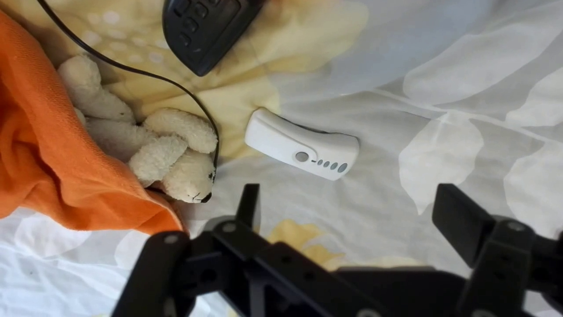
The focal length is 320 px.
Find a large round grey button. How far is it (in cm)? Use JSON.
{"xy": [301, 156], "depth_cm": 36.6}
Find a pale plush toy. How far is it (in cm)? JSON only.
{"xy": [165, 146], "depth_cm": 32.4}
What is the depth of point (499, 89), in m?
0.332
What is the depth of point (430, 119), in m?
0.357
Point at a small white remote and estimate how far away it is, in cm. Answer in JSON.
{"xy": [319, 152], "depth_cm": 36.2}
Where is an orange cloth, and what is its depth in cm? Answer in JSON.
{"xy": [63, 181], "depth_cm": 35.2}
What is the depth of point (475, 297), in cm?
7.3
